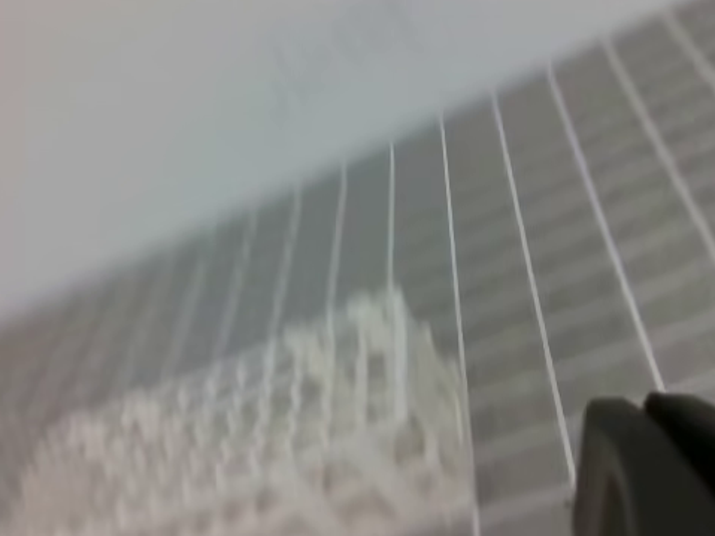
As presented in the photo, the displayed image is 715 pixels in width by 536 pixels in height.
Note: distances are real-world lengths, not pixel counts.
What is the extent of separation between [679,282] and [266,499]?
24.4cm

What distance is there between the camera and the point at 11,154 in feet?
2.727

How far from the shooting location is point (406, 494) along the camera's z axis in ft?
1.357

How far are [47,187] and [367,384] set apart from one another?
0.521 m

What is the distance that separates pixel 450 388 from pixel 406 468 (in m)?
0.115

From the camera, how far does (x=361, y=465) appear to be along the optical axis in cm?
40.0

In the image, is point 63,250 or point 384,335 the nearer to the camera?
point 384,335

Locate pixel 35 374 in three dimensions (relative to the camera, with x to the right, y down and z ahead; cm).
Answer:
(-31.3, 10.3, 86.6)

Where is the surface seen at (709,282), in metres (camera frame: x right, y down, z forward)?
(0.179, 0.008, 0.479)

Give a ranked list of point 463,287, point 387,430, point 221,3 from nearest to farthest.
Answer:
point 387,430 → point 463,287 → point 221,3

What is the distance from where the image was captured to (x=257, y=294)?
74.6 centimetres

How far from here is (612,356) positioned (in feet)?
1.552

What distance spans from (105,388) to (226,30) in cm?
31.8

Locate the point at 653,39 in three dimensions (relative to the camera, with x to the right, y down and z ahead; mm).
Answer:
(230, -178, 734)

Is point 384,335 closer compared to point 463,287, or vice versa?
point 384,335

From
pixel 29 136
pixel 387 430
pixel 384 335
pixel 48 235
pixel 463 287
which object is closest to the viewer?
pixel 387 430

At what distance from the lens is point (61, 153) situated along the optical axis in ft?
2.720

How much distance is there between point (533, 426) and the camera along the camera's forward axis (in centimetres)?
46.2

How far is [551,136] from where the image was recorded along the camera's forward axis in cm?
69.8

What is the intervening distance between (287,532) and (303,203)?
1.521ft

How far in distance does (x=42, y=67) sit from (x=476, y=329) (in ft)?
1.530

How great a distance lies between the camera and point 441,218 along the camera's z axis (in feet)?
2.253
